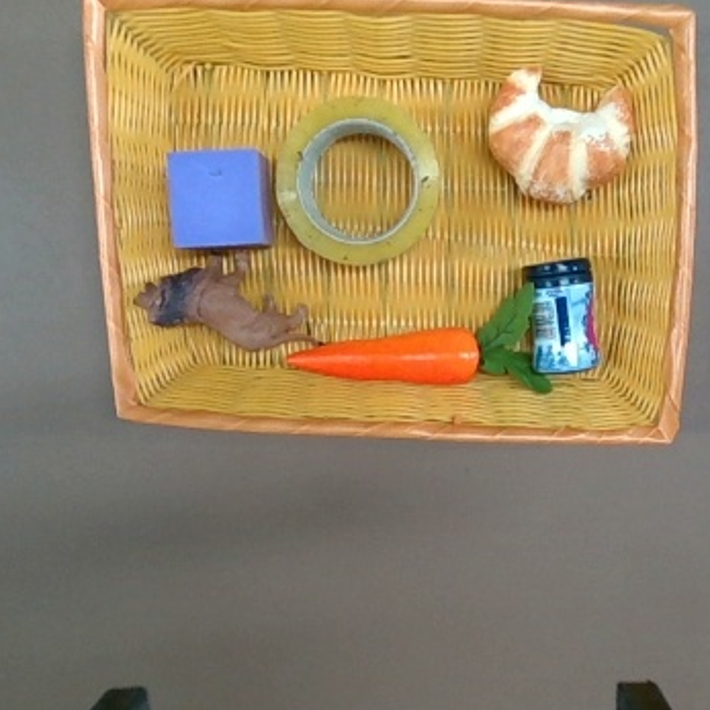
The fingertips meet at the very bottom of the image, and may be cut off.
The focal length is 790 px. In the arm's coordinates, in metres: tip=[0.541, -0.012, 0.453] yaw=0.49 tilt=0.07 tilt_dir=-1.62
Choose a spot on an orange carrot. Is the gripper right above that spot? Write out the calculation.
Orange carrot: at (440, 355)
Where the gripper would land: (439, 387)
Error right in the picture ≈ 0.002 m
Error up in the picture ≈ 0.025 m
Picture right, in the arm's axes = (cos(yaw), sin(yaw)) = (cos(0.49), sin(0.49)) = (0.882, 0.471)
Picture up, in the arm's axes = (-sin(yaw), cos(yaw)) = (-0.471, 0.882)
Move = error right × picture right + error up × picture up = 0.002 × (0.882, 0.471) + 0.025 × (-0.471, 0.882) = (-0.010, 0.023) m
New position = tip + move = (0.541, -0.012) + (-0.010, 0.023) = (0.531, 0.011) m
Distance to move = √((-0.010)² + 0.023²) = 0.025 m
Lined up (within 0.02 m)? 0.025 ≥ 0.02, so no
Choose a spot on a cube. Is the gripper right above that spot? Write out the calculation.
Cube: at (217, 185)
Where the gripper would land: (439, 387)
Error right in the picture ≈ -0.144 m
Error up in the picture ≈ 0.142 m
Picture right, in the arm's axes = (cos(yaw), sin(yaw)) = (cos(0.49), sin(0.49)) = (0.882, 0.471)
Picture up, in the arm's axes = (-sin(yaw), cos(yaw)) = (-0.471, 0.882)
Move = error right × picture right + error up × picture up = -0.144 × (0.882, 0.471) + 0.142 × (-0.471, 0.882) = (-0.194, 0.057) m
New position = tip + move = (0.541, -0.012) + (-0.194, 0.057) = (0.347, 0.045) m
Distance to move = √((-0.194)² + 0.057²) = 0.202 m
Lined up (within 0.02 m)? 0.202 ≥ 0.02, so no
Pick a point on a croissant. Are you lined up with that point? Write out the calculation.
Croissant: at (559, 154)
Where the gripper would land: (439, 387)
Error right in the picture ≈ 0.083 m
Error up in the picture ≈ 0.161 m
Picture right, in the arm's axes = (cos(yaw), sin(yaw)) = (cos(0.49), sin(0.49)) = (0.882, 0.471)
Picture up, in the arm's axes = (-sin(yaw), cos(yaw)) = (-0.471, 0.882)
Move = error right × picture right + error up × picture up = 0.083 × (0.882, 0.471) + 0.161 × (-0.471, 0.882) = (-0.003, 0.181) m
New position = tip + move = (0.541, -0.012) + (-0.003, 0.181) = (0.538, 0.169) m
Distance to move = √((-0.003)² + 0.181²) = 0.181 m
Lined up (within 0.02 m)? 0.181 ≥ 0.02, so no
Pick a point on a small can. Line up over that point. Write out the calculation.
Small can: at (563, 322)
Where the gripper would land: (439, 387)
Error right in the picture ≈ 0.089 m
Error up in the picture ≈ 0.049 m
Picture right, in the arm's axes = (cos(yaw), sin(yaw)) = (cos(0.49), sin(0.49)) = (0.882, 0.471)
Picture up, in the arm's axes = (-sin(yaw), cos(yaw)) = (-0.471, 0.882)
Move = error right × picture right + error up × picture up = 0.089 × (0.882, 0.471) + 0.049 × (-0.471, 0.882) = (0.055, 0.085) m
New position = tip + move = (0.541, -0.012) + (0.055, 0.085) = (0.596, 0.073) m
Distance to move = √(0.055² + 0.085²) = 0.101 m
Already lined up (within 0.02 m)? 0.101 ≥ 0.02, so no
